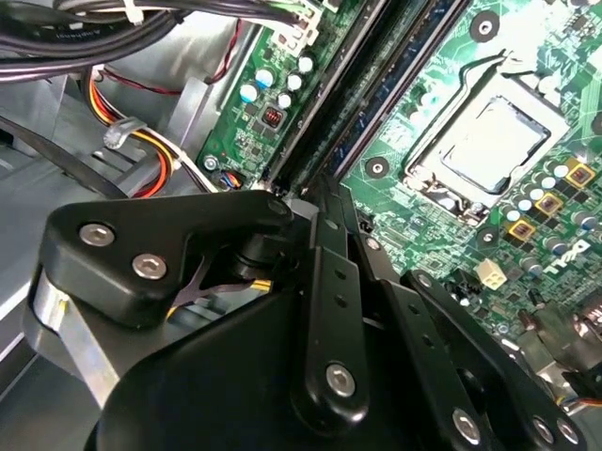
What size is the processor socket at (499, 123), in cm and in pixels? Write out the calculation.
Actual size ≈ 7.1 cm
Endpoints: (444, 208), (532, 75)
Size in pixels = √((532 − 444)² + (208 − 75)²) = 159 px
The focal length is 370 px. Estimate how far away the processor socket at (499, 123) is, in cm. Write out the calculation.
Depth = focal length × actual size / size in pixels = 370 × 7.1 / 159 = 16.5 cm
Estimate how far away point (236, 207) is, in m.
0.108
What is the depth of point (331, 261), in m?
0.099
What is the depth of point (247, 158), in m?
0.192
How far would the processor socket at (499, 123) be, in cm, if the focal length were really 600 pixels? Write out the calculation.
Depth = focal length × actual size / size in pixels = 600 × 7.1 / 159 = 26.8 cm
